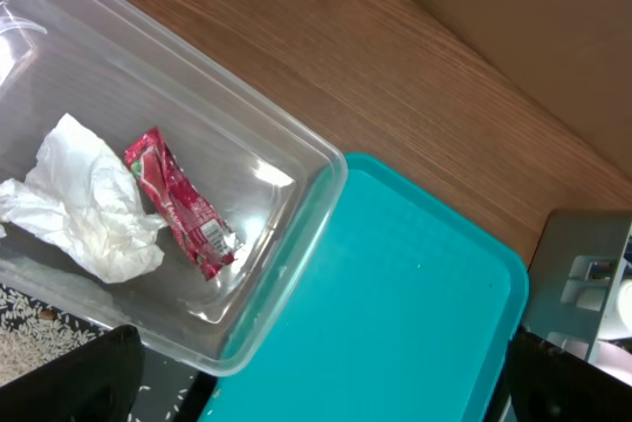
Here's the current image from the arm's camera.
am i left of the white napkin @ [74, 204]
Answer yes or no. No
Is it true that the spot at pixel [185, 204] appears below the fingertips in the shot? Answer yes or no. No
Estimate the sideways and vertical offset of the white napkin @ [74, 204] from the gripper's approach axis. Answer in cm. 19.2 centimetres to the left, 4.8 centimetres down
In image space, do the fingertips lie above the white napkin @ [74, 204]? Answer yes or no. No
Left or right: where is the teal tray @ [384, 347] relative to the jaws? Right
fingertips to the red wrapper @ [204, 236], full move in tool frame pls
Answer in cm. 10.4 centimetres to the left, 8.7 centimetres down, 20.8 centimetres forward
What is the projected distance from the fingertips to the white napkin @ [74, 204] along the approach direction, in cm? 18.8 centimetres
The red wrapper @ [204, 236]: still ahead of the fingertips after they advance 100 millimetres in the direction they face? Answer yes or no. Yes
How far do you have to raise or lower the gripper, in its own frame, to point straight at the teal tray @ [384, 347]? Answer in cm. 23.8 centimetres down
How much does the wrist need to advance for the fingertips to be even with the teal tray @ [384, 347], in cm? 23.2 centimetres
